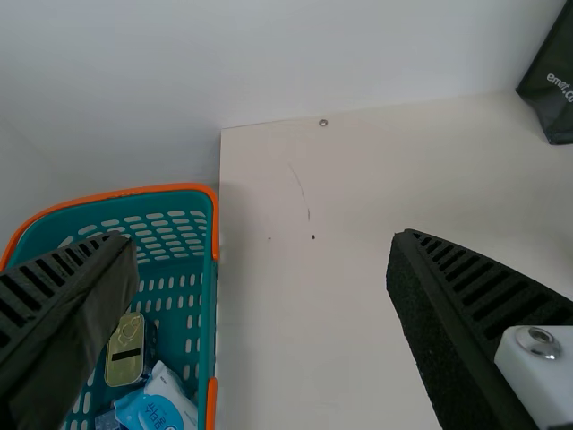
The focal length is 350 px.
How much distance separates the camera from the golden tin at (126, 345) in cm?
50.1 cm.

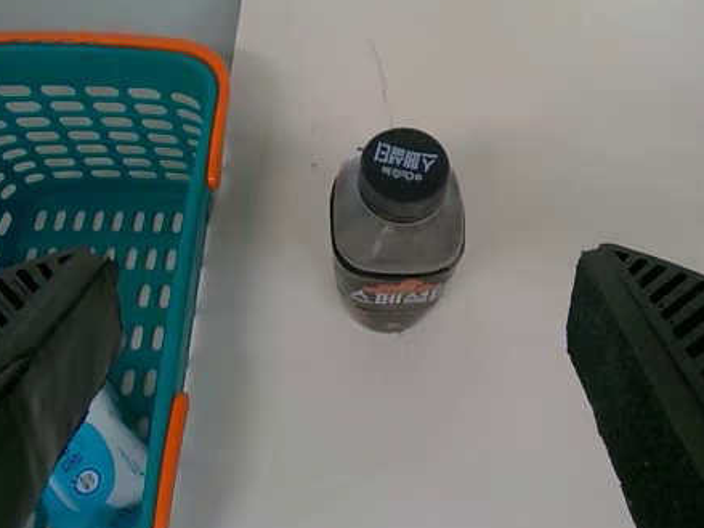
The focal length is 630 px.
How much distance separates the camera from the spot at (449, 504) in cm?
37.7 cm.

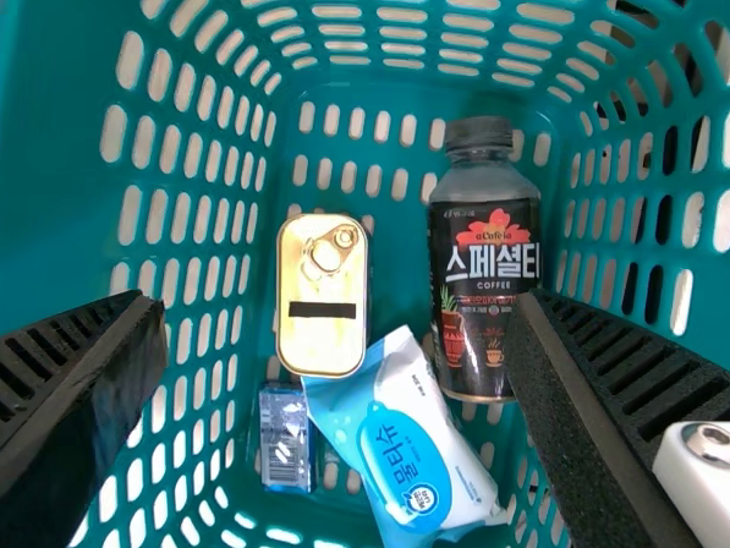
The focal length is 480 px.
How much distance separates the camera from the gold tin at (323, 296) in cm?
29.4 cm.

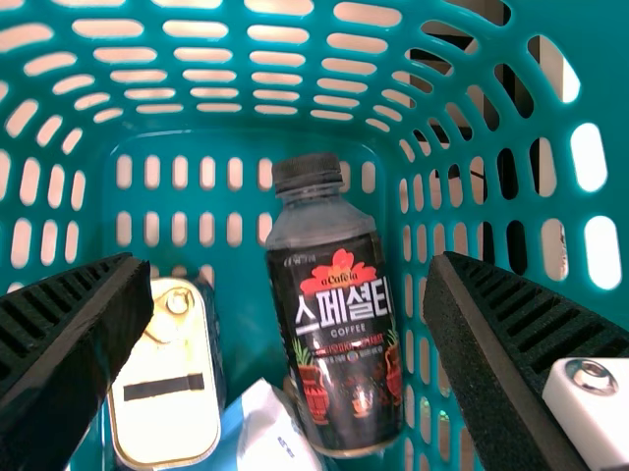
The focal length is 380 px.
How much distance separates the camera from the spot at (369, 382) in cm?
19.9 cm.

